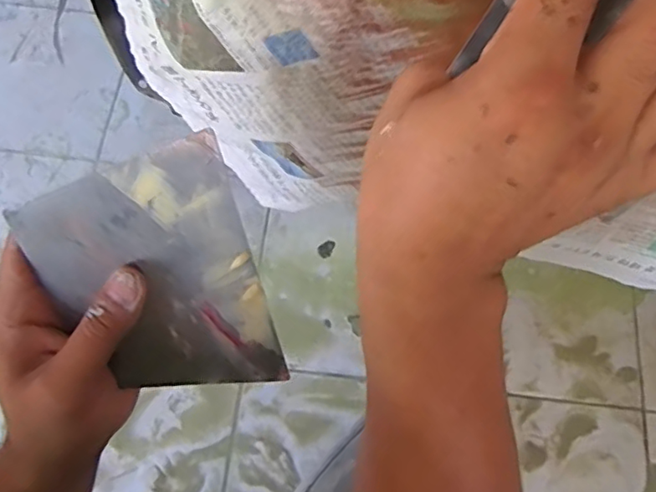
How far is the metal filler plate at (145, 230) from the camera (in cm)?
26.7
